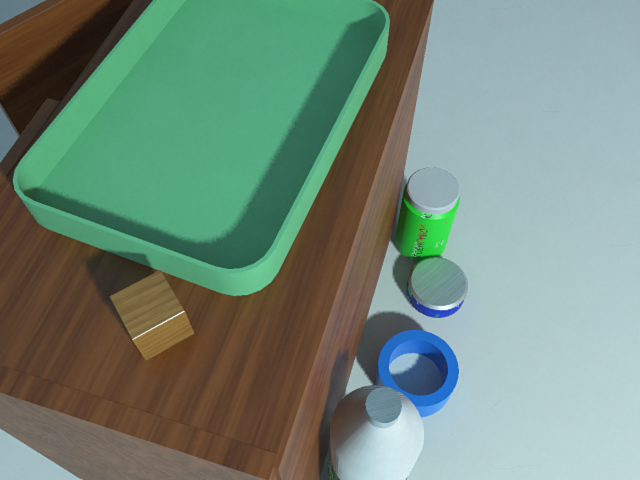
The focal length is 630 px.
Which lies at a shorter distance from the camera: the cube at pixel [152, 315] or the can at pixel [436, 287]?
Pretty sure it's the cube.

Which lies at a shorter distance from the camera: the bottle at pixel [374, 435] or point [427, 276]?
Pretty sure it's the bottle at pixel [374, 435].

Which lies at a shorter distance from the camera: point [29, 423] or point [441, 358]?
Pretty sure it's point [29, 423].

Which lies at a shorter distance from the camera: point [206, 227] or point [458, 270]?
Pretty sure it's point [206, 227].

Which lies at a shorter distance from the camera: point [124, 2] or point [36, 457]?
Pretty sure it's point [124, 2].

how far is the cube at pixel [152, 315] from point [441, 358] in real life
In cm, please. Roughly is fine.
roughly 52 centimetres

